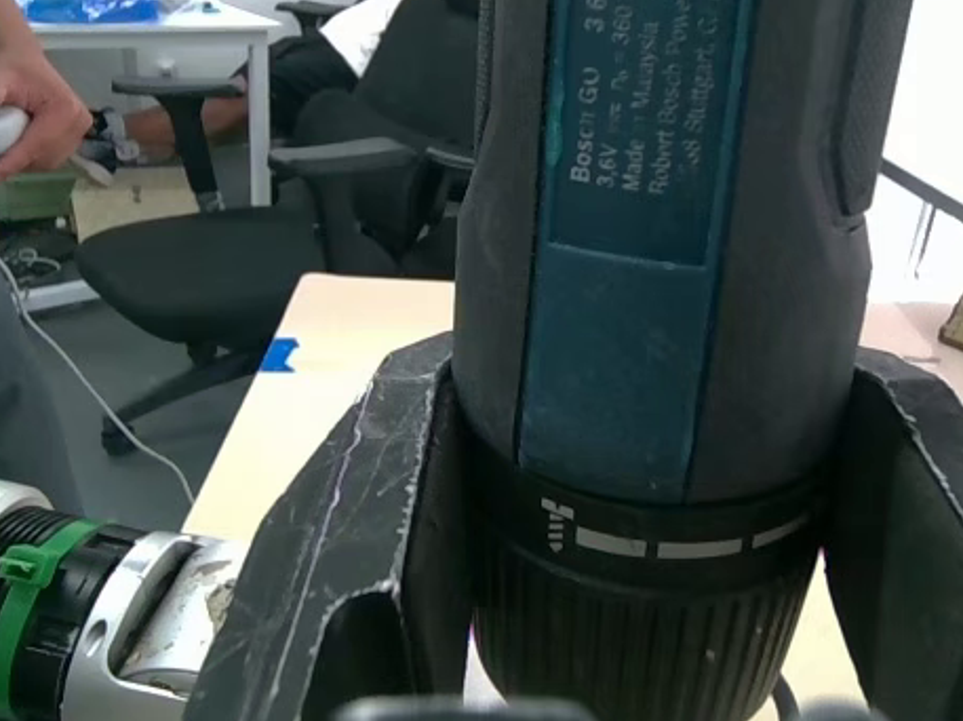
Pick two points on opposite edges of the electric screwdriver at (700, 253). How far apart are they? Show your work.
Actual size ~ 3.3 cm
Edges: (461, 235), (868, 266)
Size in pixels = sqrt((868 - 461)**2 + (266 - 235)**2) = 408 px
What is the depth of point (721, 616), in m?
0.074
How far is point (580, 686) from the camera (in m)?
0.078
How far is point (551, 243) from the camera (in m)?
0.064
